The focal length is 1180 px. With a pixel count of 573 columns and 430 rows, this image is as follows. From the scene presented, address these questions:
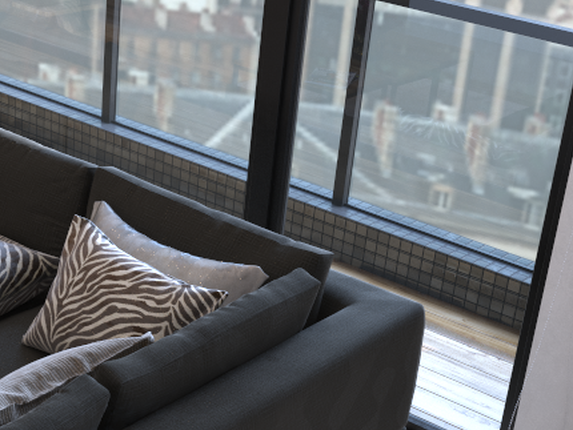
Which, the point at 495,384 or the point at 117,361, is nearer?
the point at 117,361

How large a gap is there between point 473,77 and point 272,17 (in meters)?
0.64

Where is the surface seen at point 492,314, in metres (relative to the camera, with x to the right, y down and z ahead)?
(0.56, 0.27, 3.26)

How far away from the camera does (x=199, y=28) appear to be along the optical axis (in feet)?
11.9

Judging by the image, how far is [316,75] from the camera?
3.41 meters

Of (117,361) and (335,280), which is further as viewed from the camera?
(335,280)

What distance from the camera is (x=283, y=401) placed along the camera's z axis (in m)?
2.51

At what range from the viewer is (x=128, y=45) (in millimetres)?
3817

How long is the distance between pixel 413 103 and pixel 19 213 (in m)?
1.17

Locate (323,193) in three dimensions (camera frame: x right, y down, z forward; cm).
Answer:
(11, -6, 350)

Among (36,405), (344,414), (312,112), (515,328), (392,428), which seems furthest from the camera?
(312,112)

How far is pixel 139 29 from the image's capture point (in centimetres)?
377

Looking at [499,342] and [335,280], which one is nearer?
[335,280]

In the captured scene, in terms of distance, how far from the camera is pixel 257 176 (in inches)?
141

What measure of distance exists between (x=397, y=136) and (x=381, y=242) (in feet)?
1.06

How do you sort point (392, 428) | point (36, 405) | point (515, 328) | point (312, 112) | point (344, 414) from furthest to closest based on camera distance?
point (312, 112), point (515, 328), point (392, 428), point (344, 414), point (36, 405)

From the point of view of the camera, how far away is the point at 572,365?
305 cm

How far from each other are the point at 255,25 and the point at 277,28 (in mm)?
115

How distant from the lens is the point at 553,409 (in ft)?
10.2

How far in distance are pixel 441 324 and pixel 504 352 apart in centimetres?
20

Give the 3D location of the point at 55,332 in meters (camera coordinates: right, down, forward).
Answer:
(-0.56, 0.28, 2.84)

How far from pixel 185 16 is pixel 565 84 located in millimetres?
1238

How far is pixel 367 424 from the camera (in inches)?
113
